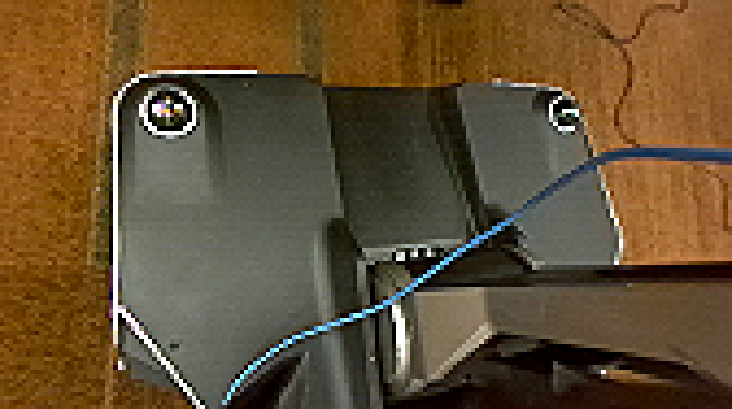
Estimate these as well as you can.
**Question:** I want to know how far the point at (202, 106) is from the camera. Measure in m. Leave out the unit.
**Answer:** 0.416

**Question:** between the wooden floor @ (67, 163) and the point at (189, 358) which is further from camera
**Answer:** wooden floor @ (67, 163)

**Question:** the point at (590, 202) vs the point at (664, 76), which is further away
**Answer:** point at (664, 76)

